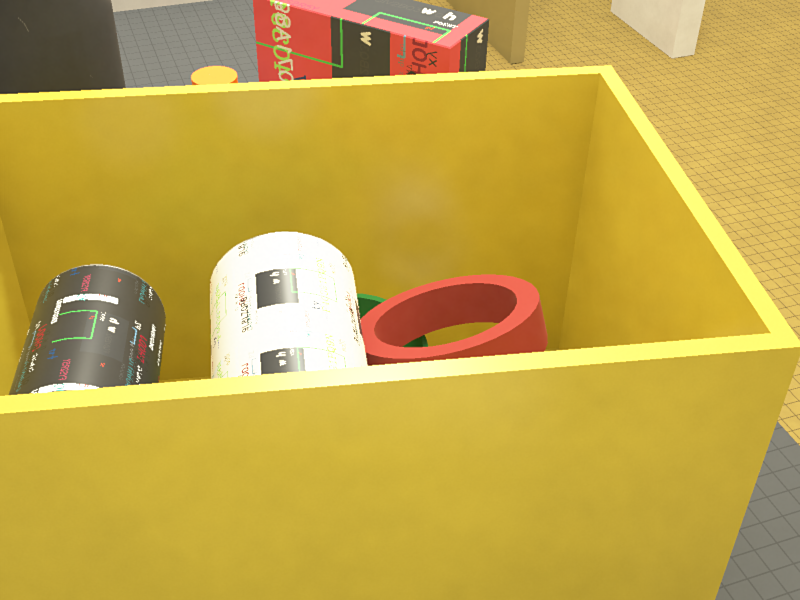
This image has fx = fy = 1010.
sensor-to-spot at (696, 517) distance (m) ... 0.472
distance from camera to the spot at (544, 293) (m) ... 0.704
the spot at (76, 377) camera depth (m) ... 0.441
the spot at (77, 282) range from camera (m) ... 0.503
